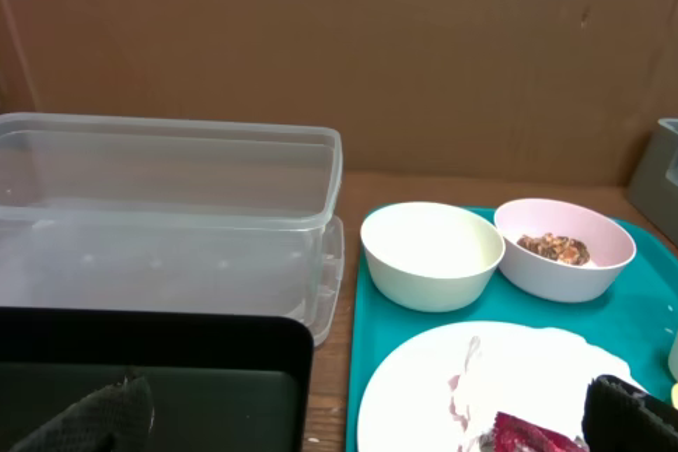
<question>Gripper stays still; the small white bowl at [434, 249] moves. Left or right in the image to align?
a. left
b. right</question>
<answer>a</answer>
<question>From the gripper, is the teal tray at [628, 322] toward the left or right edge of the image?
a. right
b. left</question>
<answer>a</answer>
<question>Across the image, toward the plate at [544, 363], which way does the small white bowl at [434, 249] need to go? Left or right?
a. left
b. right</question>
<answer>b</answer>
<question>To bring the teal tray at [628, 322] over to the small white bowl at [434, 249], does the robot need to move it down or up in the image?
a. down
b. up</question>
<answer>b</answer>
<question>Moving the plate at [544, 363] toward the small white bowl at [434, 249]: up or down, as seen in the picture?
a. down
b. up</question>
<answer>b</answer>
